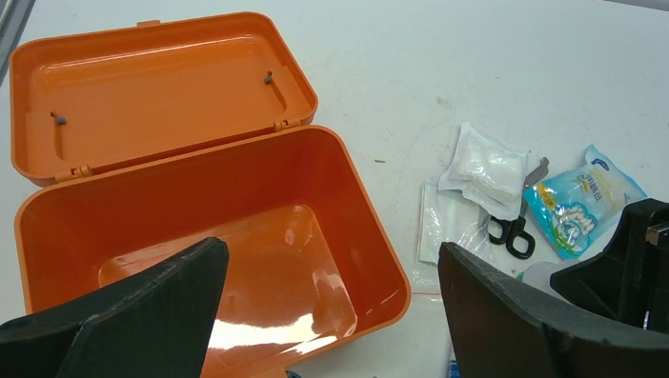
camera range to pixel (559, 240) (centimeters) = 44.7
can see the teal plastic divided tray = no
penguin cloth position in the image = not in frame
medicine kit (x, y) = (229, 182)
